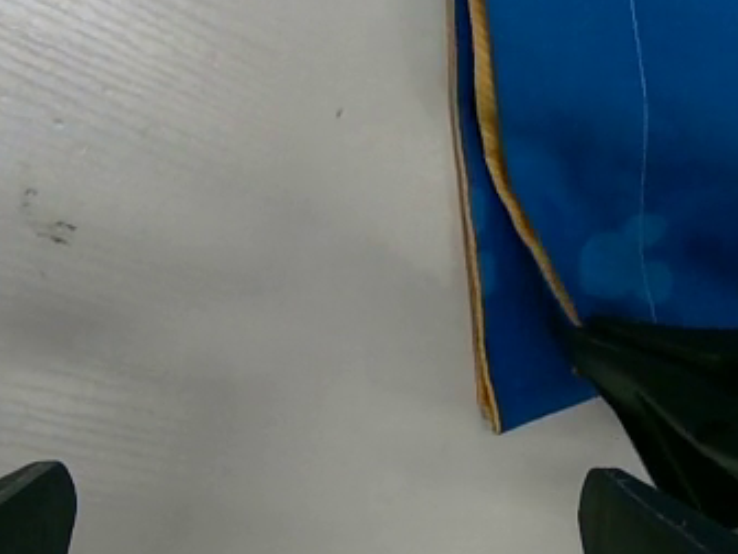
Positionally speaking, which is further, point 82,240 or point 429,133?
point 429,133

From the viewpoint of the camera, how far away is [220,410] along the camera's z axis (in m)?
0.249

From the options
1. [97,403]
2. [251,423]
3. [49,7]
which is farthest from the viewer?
[251,423]

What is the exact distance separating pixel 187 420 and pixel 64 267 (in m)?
0.056

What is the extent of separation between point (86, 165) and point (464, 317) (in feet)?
0.408

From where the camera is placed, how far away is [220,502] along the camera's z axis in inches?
9.99

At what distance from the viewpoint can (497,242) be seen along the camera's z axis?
276 millimetres

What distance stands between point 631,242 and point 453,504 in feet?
0.345

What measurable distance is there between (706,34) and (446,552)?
0.603 feet

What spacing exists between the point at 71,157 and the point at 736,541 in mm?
180

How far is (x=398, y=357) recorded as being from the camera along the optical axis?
0.271 meters

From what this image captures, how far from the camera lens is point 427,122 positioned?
26.0 cm

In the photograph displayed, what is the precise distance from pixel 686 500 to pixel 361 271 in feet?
0.378

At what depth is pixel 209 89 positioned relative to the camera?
23.2 centimetres

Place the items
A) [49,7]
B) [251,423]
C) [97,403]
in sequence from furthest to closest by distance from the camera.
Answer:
[251,423]
[97,403]
[49,7]

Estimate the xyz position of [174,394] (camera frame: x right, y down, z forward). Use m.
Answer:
(-0.055, 0.034, 0.242)

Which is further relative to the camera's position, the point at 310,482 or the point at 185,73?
the point at 310,482

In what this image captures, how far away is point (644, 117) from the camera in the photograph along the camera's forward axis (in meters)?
0.260

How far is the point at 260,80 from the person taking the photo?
0.237 m

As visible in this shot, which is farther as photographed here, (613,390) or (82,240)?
(613,390)

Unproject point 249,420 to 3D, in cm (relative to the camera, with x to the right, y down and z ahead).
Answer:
(-3.6, 4.3, 25.3)

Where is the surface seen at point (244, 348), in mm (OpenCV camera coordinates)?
(-36, 21, 249)

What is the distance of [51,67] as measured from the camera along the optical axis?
215 mm
